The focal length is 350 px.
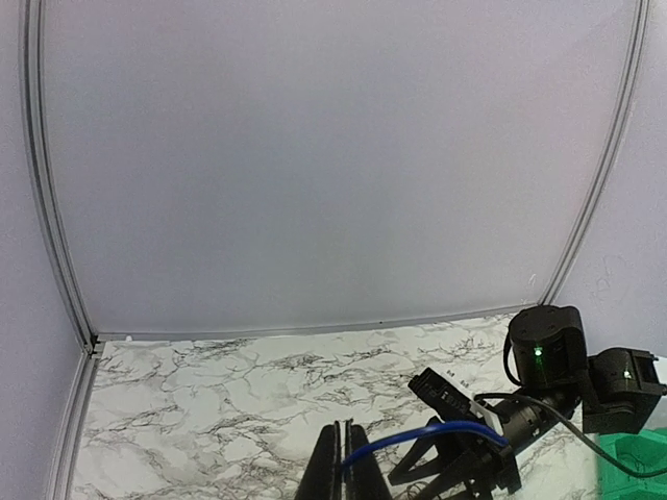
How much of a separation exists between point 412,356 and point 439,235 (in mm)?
252

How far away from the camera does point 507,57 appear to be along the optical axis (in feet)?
1.721

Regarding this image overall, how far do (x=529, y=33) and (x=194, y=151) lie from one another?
0.636 metres

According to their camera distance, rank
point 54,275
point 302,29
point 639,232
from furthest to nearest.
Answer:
point 639,232 → point 54,275 → point 302,29

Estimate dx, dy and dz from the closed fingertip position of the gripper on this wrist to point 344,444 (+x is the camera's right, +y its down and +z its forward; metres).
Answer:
(0.000, -0.004, -0.009)

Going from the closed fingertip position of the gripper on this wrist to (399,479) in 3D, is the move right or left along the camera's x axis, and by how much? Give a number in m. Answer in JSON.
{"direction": "right", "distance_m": 0.059}

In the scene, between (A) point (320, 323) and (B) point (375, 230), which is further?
(A) point (320, 323)

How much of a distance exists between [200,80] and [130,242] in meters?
0.295

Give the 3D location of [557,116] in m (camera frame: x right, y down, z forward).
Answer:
(0.466, -0.302, 0.615)

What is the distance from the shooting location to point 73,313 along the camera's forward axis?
0.546 metres

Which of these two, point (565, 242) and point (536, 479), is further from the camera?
point (565, 242)

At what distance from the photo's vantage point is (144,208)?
512 mm

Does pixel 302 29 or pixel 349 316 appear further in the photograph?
pixel 349 316

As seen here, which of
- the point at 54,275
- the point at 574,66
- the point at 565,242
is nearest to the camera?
the point at 54,275

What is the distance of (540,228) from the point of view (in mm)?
775

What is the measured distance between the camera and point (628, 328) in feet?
2.172

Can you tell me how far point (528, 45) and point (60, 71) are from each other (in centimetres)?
79.6

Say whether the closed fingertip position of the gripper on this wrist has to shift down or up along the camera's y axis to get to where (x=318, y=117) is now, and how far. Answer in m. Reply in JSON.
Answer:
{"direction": "up", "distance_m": 0.269}

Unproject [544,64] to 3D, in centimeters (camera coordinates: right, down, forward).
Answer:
(40.5, -38.2, 54.4)

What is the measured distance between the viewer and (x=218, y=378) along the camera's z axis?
57.0 centimetres

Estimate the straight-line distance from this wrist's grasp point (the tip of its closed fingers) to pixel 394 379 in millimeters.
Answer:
574

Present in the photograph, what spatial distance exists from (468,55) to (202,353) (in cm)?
72.0

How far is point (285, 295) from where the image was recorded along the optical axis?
0.675 meters

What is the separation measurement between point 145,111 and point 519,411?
1.969 feet

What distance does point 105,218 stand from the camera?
19.65 inches

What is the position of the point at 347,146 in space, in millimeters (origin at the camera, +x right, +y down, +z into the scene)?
(12, -179, 551)

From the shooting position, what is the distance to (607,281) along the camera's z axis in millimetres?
738
